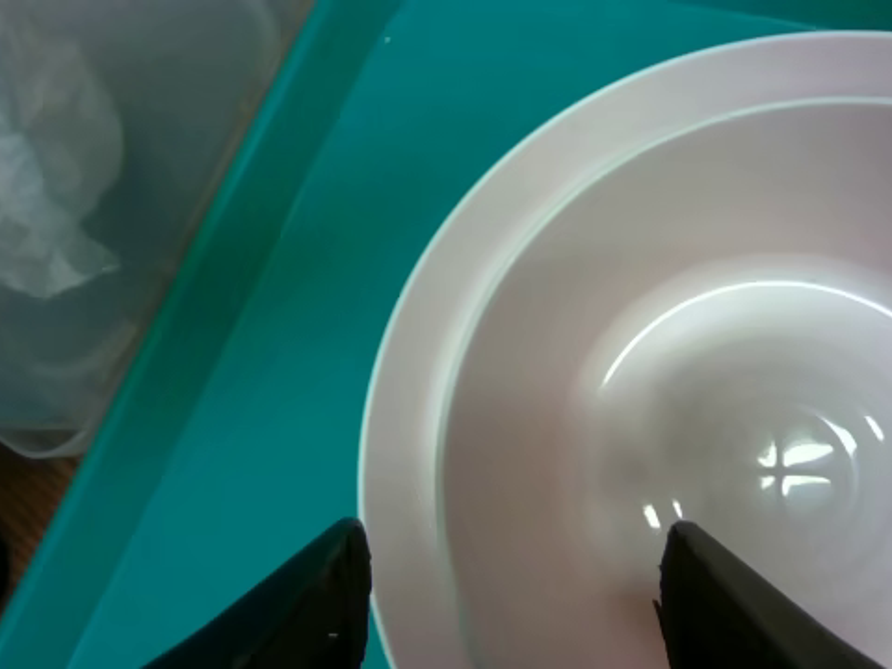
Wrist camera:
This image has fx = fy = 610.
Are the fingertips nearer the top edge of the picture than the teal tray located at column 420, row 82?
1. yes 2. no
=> 2
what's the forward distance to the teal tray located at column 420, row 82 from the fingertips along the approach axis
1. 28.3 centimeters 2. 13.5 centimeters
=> 2
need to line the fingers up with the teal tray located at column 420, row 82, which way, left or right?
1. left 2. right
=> 1
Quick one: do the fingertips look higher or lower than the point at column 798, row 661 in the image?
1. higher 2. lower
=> 1
